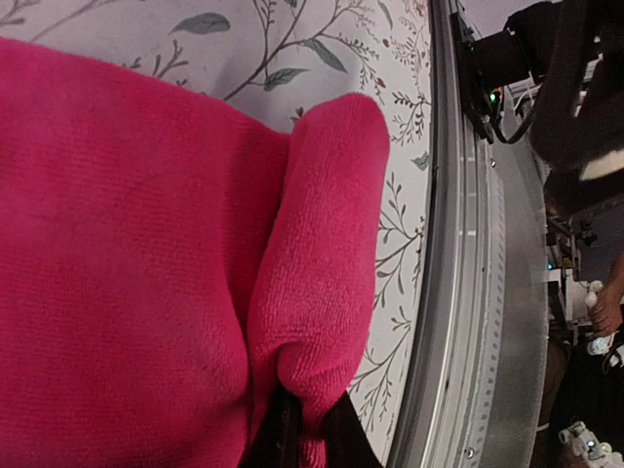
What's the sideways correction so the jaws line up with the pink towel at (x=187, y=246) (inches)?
left: 1 inch

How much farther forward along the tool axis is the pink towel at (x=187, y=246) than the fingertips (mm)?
~5 millimeters

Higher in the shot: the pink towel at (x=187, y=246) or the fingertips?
the pink towel at (x=187, y=246)

